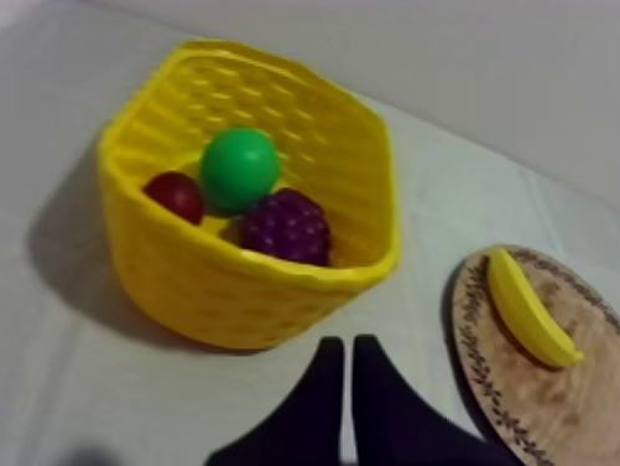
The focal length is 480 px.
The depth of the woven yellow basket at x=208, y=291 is 24 centimeters.
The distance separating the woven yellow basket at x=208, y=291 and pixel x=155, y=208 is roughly 5 centimeters.
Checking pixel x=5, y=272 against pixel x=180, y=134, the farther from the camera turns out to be pixel x=180, y=134.
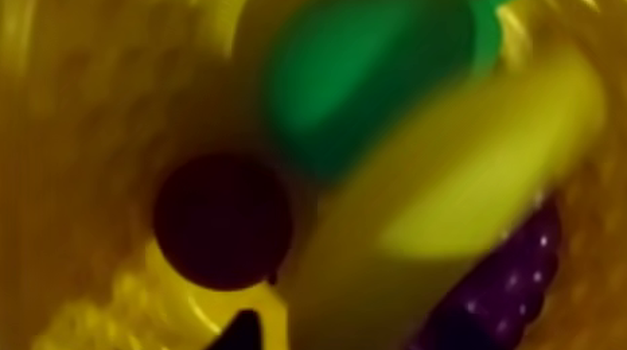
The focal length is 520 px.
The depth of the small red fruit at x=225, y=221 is 17 centimeters.
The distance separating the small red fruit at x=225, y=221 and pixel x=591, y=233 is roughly 13 centimeters.
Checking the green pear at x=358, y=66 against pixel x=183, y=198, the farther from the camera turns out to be pixel x=183, y=198.
